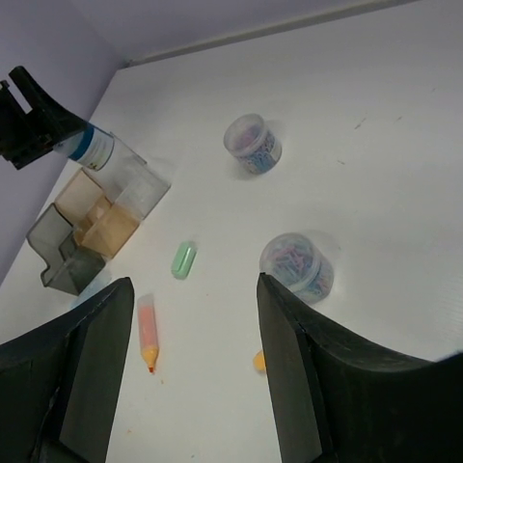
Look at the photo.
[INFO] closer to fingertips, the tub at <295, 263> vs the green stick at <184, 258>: the tub
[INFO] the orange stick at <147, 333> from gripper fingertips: 36 cm
